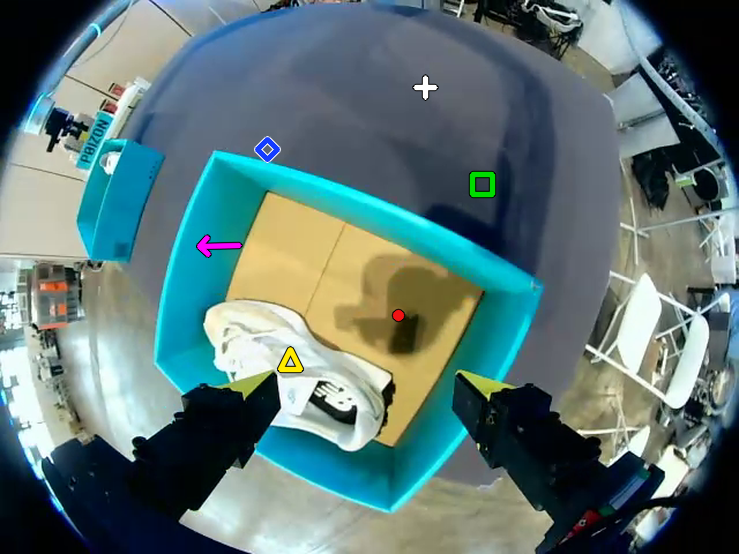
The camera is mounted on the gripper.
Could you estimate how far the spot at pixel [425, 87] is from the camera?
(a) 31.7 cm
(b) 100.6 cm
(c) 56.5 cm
a
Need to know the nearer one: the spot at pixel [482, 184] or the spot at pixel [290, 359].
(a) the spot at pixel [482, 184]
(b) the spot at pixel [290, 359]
b
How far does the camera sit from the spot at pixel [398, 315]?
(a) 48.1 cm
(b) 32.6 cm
b
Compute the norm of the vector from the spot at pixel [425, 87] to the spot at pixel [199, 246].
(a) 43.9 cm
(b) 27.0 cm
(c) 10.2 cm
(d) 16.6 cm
a
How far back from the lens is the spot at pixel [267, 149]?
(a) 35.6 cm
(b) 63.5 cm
a
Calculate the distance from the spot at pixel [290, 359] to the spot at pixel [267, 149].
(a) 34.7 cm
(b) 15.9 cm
a
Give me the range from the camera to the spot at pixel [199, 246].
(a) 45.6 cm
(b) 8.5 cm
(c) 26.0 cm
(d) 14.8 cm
c
